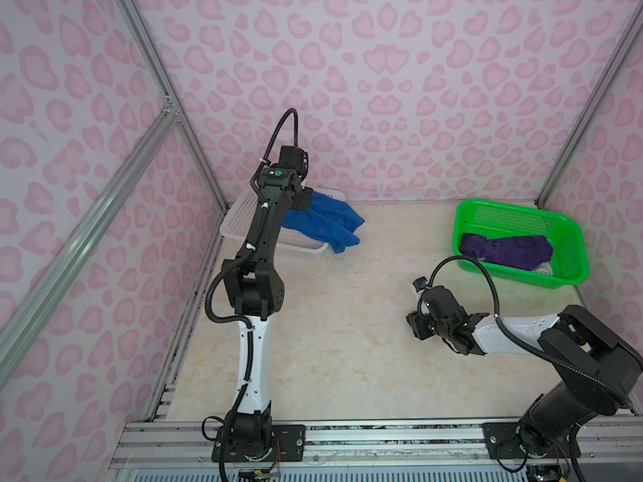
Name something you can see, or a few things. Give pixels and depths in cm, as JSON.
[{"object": "left diagonal aluminium strut", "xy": [162, 123], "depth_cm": 88.1}]
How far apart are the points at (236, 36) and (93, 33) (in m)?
0.29
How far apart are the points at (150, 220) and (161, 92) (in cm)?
34.9
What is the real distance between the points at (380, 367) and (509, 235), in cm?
62.4
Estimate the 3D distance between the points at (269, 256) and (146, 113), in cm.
56.9
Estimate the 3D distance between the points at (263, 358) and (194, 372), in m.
0.33
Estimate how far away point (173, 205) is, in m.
0.99
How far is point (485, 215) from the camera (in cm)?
112.5
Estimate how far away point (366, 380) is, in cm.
84.1
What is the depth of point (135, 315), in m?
0.82
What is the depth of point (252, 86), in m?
0.94
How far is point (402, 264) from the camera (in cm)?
106.5
